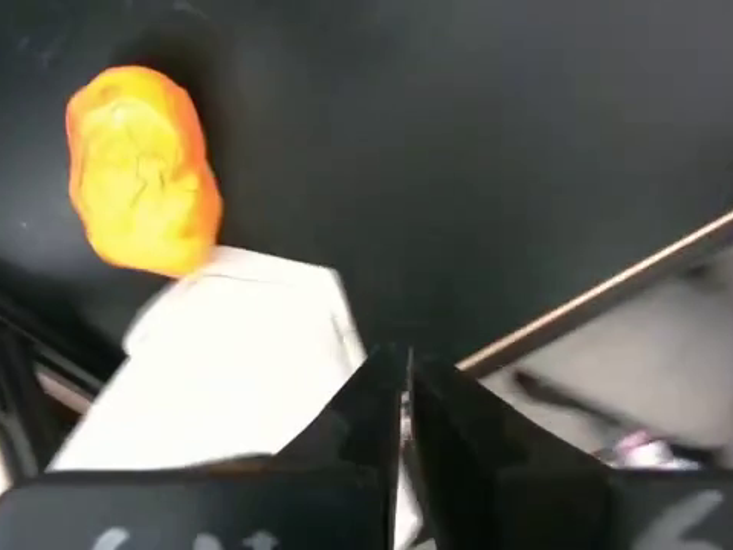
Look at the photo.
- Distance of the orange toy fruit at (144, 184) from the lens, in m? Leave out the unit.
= 0.184
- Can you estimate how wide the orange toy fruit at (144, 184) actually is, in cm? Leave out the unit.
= 5.2
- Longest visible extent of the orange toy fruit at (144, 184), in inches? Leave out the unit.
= 3.2
